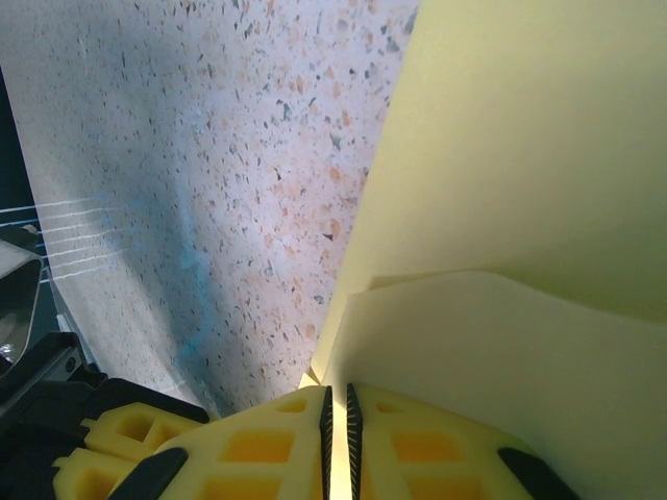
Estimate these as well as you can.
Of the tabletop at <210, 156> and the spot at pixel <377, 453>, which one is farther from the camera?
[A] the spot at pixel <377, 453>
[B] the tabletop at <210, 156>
[B] the tabletop at <210, 156>
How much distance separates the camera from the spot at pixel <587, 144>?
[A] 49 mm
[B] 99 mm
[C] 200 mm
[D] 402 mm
[A] 49 mm
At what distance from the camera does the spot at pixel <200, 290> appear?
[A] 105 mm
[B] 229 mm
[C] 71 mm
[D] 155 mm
[D] 155 mm
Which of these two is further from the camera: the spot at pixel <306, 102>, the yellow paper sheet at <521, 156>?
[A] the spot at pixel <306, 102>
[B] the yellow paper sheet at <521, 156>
[A] the spot at pixel <306, 102>
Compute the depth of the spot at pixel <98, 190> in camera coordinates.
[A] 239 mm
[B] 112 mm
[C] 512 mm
[A] 239 mm
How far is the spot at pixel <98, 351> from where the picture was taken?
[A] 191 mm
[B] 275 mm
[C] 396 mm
[C] 396 mm
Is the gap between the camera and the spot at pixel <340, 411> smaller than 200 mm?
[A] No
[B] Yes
[B] Yes
